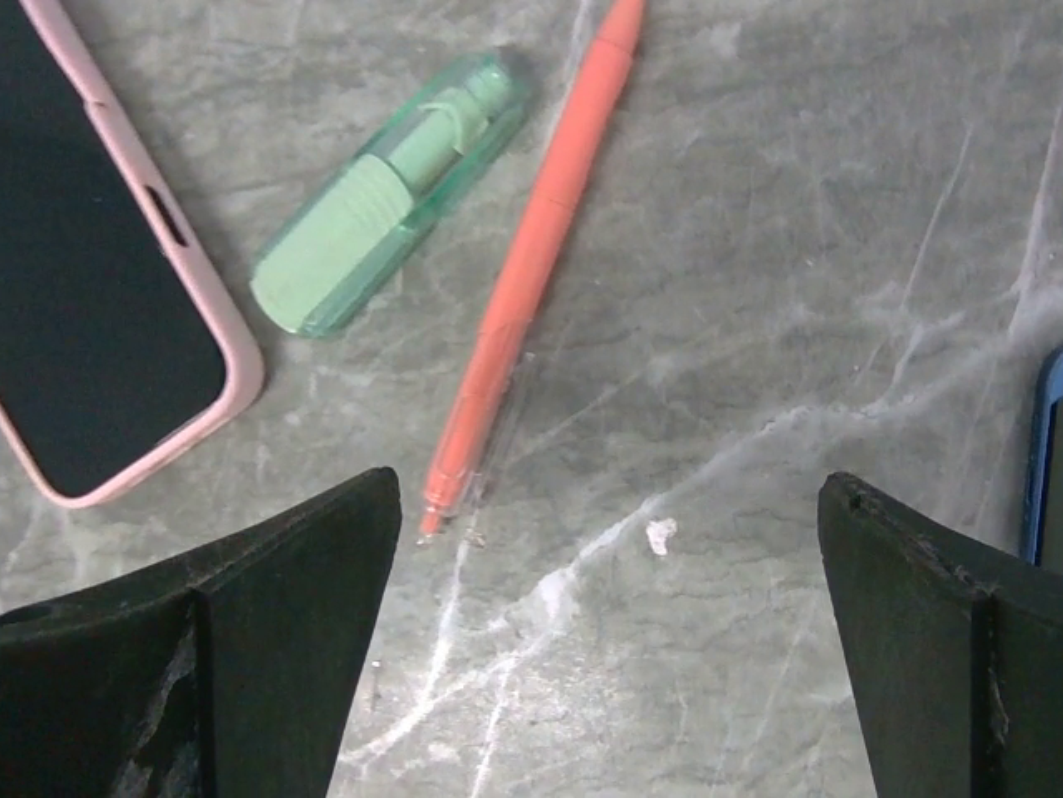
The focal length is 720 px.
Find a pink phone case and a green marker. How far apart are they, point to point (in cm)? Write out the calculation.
Pink phone case: at (190, 261), depth ≈ 18.7 cm
Green marker: at (341, 248), depth ≈ 17.8 cm
Offset in the image plane ≈ 4.4 cm
Depth offset = 18.7 − 17.8 = 0.9 cm
Total distance = √(offset in the image plane² + depth offset²) = √(4.4² + 0.9²) = 4.5 cm
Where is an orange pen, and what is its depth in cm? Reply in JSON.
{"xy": [542, 231], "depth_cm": 17.2}
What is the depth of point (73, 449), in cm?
19.6
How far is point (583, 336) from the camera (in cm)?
18.2
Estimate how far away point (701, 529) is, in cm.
18.0
